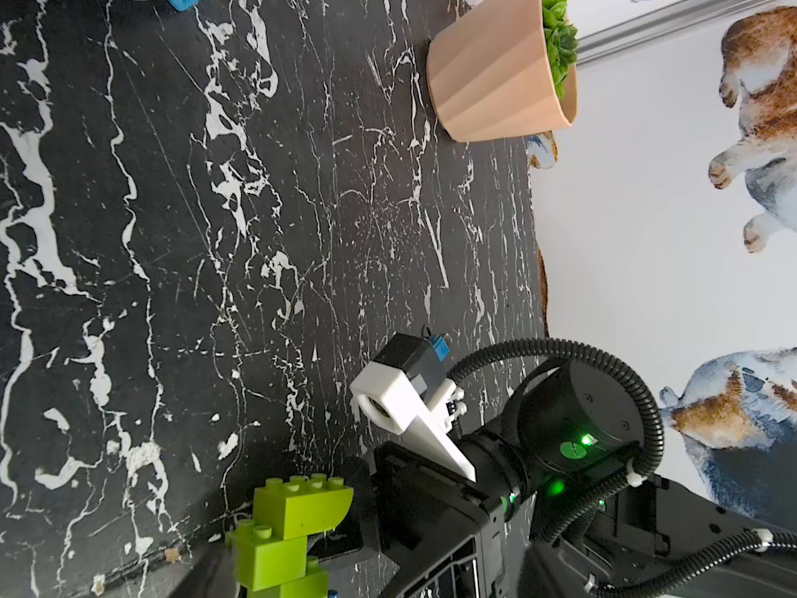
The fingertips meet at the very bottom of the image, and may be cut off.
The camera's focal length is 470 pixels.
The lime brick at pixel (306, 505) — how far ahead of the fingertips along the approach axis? about 114mm
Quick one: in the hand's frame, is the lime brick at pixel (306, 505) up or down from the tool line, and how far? down 110mm
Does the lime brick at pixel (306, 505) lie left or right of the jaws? left
